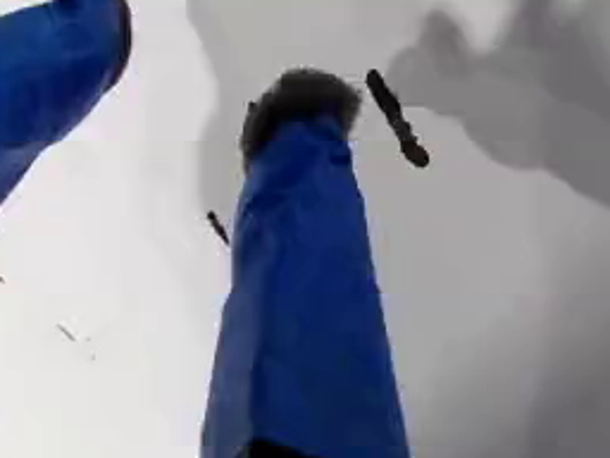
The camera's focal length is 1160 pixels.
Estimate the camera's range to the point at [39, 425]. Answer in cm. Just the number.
25.4
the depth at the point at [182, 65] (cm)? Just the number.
21.2
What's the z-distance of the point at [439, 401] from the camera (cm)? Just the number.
20.0
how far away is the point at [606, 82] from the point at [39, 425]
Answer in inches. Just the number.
5.7
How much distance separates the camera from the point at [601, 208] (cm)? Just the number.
17.8
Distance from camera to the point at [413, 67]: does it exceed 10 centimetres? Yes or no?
Yes.
